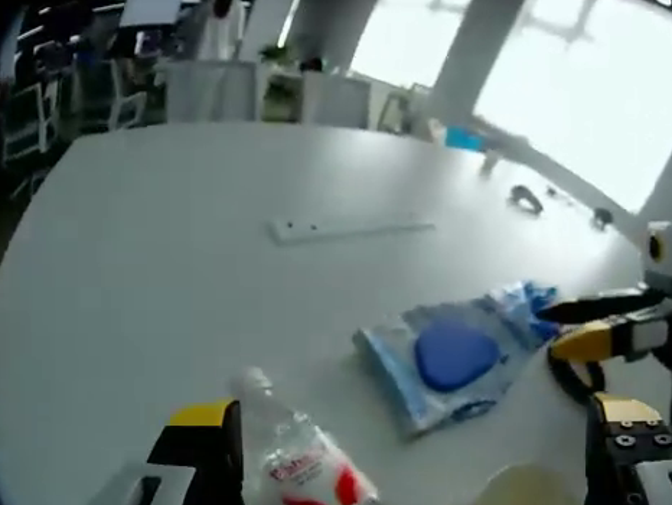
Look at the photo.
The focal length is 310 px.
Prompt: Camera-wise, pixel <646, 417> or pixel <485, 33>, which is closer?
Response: Pixel <646, 417>.

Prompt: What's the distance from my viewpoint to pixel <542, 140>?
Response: About 1.94 m.

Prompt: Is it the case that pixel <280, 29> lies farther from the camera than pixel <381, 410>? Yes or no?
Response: Yes.

